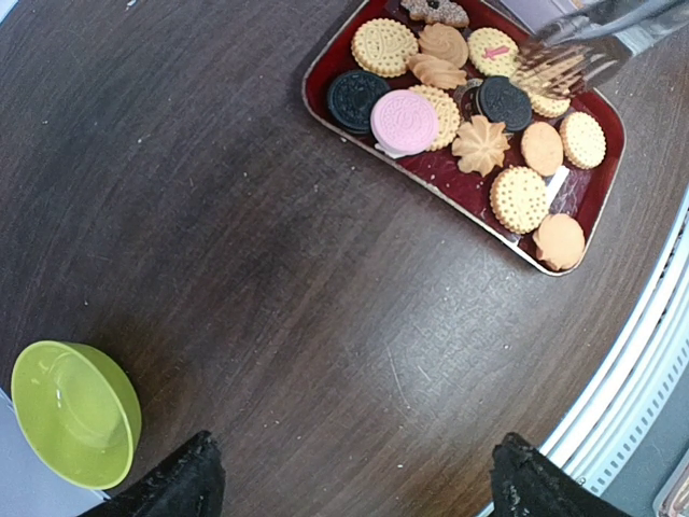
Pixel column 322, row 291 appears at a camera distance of 0.243 metres.
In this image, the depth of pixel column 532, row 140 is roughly 0.233 metres.
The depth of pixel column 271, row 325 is 0.241 metres.
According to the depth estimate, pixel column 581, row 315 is 0.261 metres from the camera.
